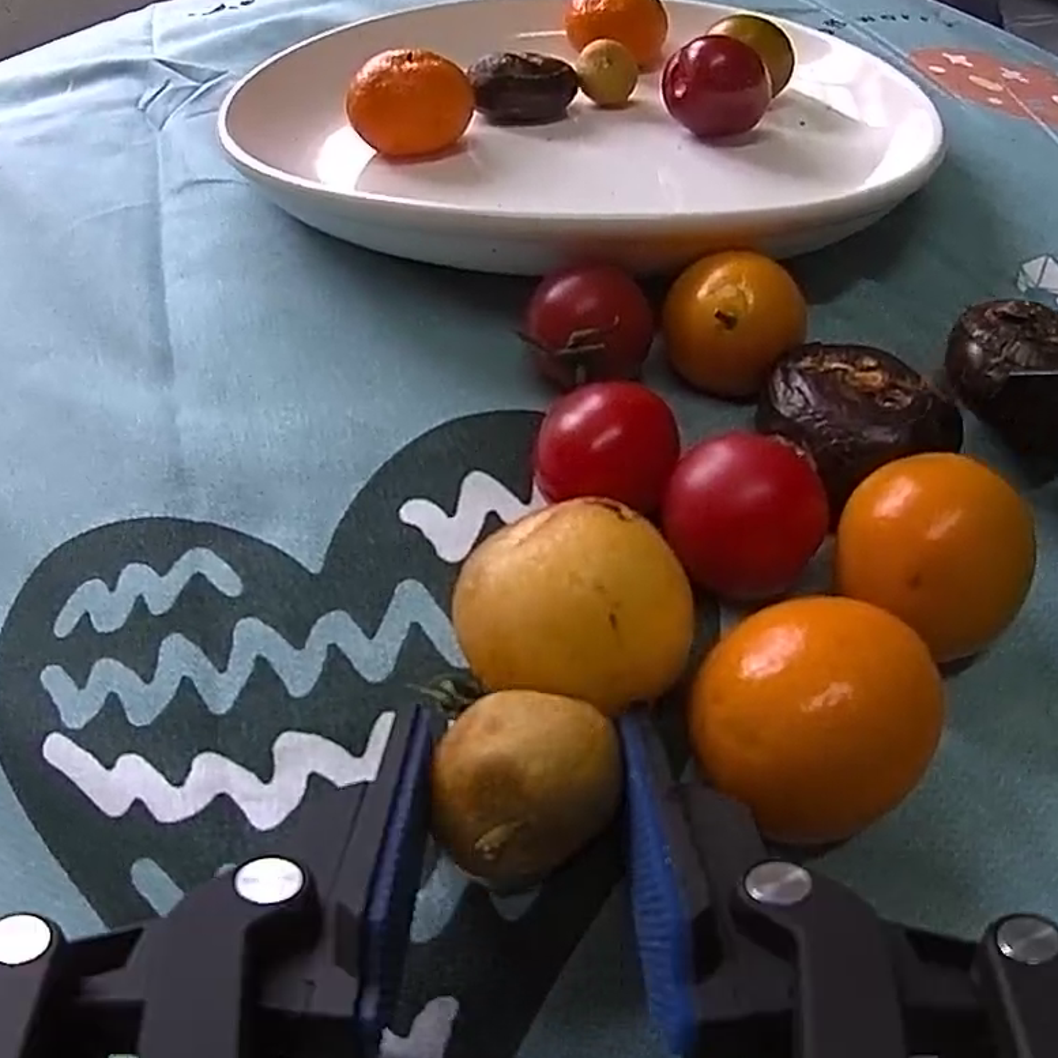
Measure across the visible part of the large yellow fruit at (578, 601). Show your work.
Actual span ≈ 3.6 cm
Edge pixels: (459, 577), (693, 624)
Span in the image = sqrt((693 - 459)^2 + (624 - 577)^2) = 239 px
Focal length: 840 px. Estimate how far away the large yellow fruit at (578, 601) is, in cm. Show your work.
Distance = focal length * actual span / span in the image = 840 * 3.6 / 239 = 12.7 cm
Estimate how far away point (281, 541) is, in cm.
16.6
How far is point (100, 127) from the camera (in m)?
0.322
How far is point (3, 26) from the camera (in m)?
0.768
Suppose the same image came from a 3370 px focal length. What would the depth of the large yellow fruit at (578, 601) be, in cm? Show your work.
Distance = focal length * actual span / span in the image = 3370 * 3.6 / 239 = 50.8 cm
